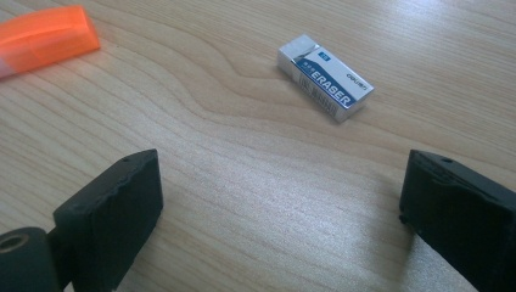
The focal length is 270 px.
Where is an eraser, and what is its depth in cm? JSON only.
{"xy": [326, 77], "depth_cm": 11.3}
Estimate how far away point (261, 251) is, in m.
0.092
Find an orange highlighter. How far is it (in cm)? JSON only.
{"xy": [46, 38], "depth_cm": 12.3}
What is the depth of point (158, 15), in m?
0.149
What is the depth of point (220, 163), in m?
0.107
